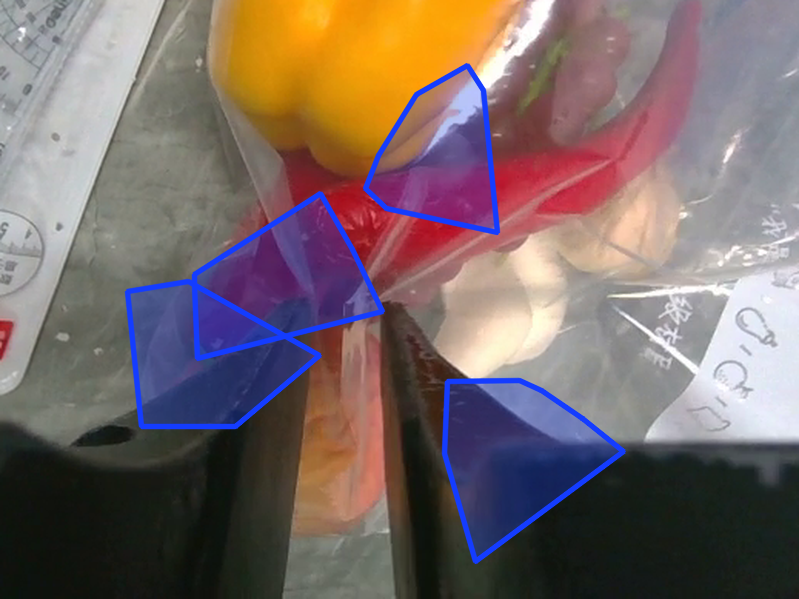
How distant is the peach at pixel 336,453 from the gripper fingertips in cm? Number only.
5
